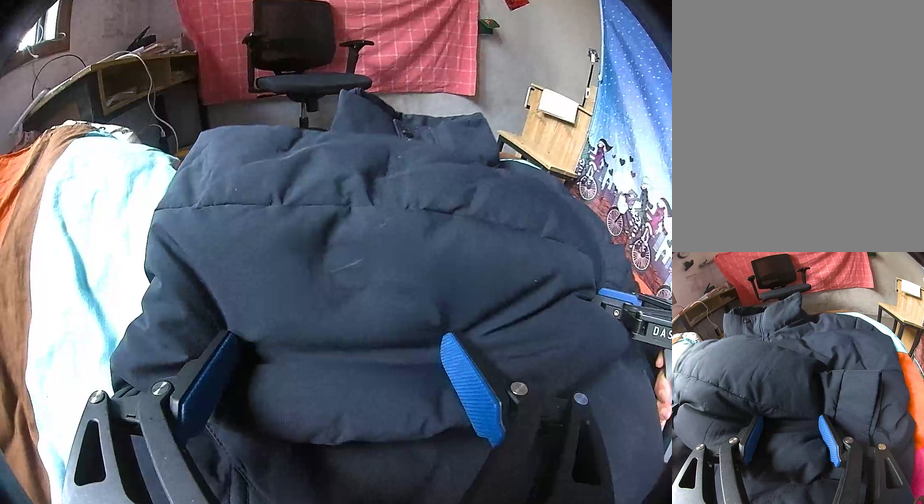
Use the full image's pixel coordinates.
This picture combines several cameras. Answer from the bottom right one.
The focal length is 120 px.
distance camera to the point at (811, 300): 1.32 m
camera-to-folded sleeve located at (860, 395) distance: 0.10 m
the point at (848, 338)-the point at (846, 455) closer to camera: the point at (846, 455)
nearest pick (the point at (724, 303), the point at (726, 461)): the point at (726, 461)
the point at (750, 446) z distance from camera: 0.07 m
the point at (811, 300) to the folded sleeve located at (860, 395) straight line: 1.61 m
